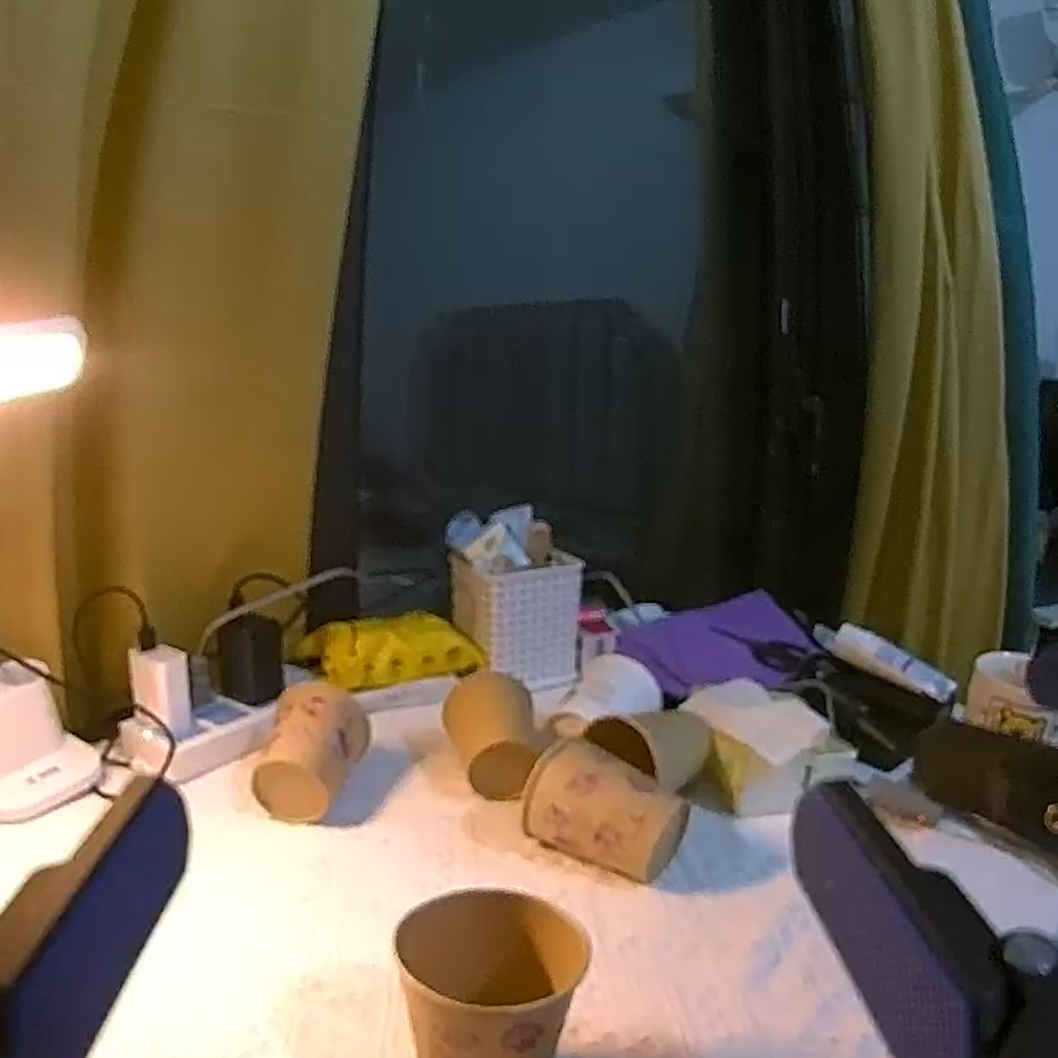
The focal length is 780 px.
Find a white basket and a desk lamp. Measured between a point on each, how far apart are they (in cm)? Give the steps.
White basket: at (522, 617), depth ≈ 68.7 cm
Desk lamp: at (22, 765), depth ≈ 47.2 cm
Difference across the image ≈ 37.6 cm
Depth difference = 68.7 - 47.2 = 21.5 cm
Straight-line distance = √(difference across the image² + depth difference²) = √(37.6² + 21.5²) = 43.3 cm
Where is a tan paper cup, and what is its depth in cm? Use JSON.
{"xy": [493, 966], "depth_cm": 29.6}
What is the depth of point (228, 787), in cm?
51.7
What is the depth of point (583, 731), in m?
0.513
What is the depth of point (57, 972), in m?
0.072
